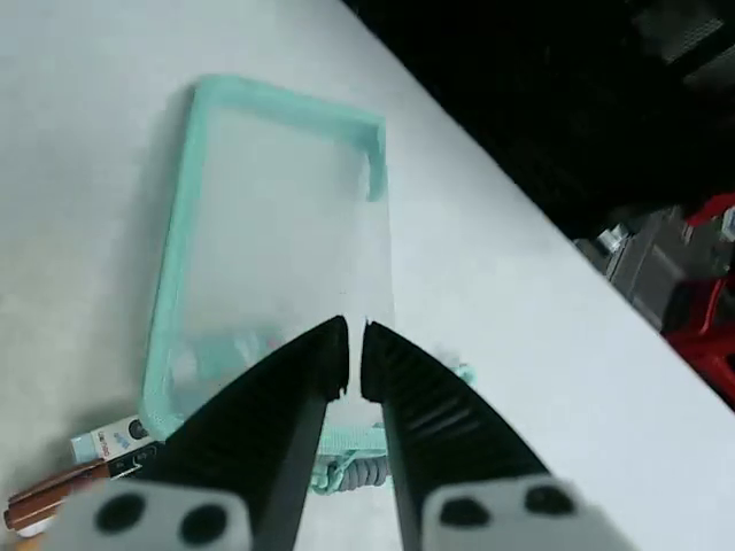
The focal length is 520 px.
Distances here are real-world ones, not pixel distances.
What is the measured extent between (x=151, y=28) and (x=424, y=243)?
0.253 m

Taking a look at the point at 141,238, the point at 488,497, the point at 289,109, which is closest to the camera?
the point at 488,497

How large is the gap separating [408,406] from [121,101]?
32.3 centimetres

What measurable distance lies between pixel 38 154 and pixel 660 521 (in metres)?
0.517

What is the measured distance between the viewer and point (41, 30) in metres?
0.331

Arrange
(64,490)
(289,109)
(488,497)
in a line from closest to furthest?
(488,497) → (64,490) → (289,109)

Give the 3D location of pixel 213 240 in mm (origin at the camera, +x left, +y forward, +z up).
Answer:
(106, 333, 23)

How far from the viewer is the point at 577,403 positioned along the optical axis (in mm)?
424

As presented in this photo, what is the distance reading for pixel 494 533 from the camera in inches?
2.91

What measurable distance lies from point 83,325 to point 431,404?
0.769ft

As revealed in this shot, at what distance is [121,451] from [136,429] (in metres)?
0.012

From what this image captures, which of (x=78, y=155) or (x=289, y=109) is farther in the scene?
(x=289, y=109)

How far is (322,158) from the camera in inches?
15.66

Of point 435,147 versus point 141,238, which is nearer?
point 141,238

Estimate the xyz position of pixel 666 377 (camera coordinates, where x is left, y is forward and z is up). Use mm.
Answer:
(-273, 492, -96)

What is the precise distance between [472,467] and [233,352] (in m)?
0.245

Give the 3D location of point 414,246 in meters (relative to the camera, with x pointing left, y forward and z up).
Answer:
(-0.029, 0.407, 0.023)

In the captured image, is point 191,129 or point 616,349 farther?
point 616,349

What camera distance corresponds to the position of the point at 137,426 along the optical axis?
10.25 inches

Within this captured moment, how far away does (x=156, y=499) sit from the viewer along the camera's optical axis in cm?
7.8

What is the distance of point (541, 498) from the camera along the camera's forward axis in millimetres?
80

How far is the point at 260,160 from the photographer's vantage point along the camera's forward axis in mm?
372

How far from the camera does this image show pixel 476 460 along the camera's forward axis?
90 millimetres
